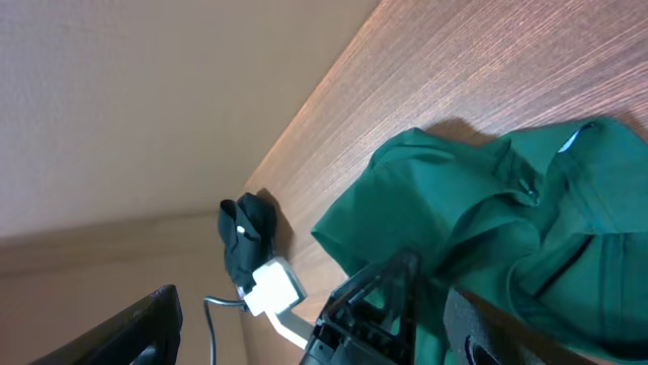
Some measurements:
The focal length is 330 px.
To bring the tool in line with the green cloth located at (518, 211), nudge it right.
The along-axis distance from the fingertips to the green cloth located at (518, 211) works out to 0.154 m.
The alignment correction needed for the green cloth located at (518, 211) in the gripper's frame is 0.156 m right and 0.057 m down.
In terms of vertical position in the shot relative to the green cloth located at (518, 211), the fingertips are further down.
